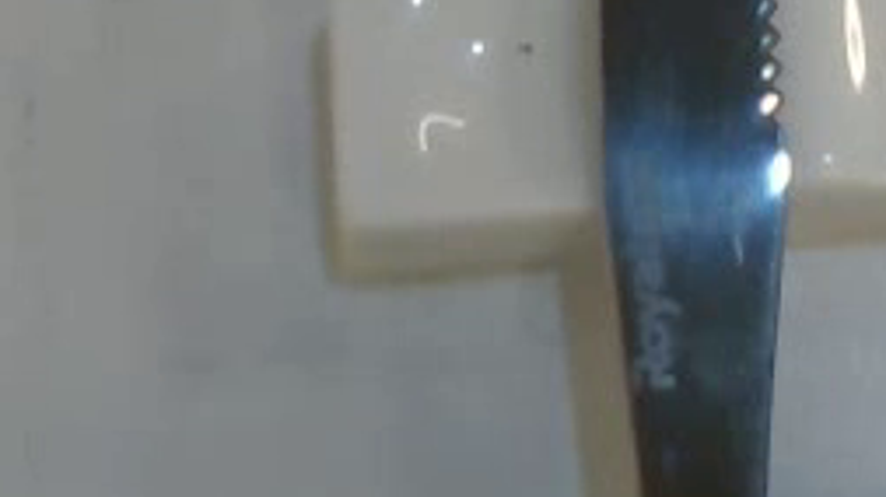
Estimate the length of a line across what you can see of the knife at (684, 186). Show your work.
Physical size ≈ 1.5 cm
Edge pixels: (603, 188), (789, 184)
Size in pixels = √((789 − 603)² + (188 − 184)²) = 186 px
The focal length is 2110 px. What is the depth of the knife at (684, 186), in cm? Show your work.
Depth = focal length × physical size / size in pixels = 2110 × 1.5 / 186 = 17.0 cm
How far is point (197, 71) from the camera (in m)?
0.240
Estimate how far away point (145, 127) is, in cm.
24.0
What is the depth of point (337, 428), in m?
0.229
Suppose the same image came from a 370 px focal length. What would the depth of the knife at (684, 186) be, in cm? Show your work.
Depth = focal length × physical size / size in pixels = 370 × 1.5 / 186 = 3.0 cm
